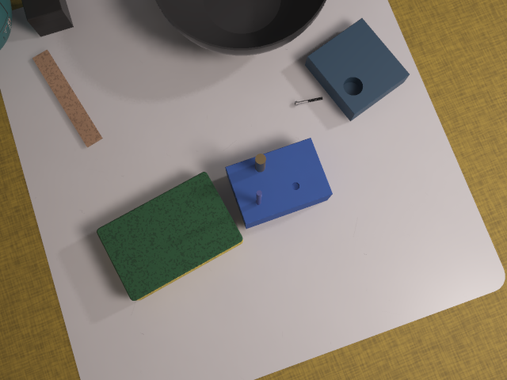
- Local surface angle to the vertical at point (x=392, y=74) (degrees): 90
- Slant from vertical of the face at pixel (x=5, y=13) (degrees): 11
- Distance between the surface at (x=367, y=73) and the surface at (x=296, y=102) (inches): 3
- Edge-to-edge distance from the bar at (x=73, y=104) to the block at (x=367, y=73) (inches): 8
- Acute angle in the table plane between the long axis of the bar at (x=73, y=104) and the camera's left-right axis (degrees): 57
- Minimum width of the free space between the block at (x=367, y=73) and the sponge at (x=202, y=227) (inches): 5
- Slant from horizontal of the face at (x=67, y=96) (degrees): 0
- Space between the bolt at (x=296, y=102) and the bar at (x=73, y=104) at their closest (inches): 7
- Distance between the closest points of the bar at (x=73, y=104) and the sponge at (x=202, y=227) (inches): 3
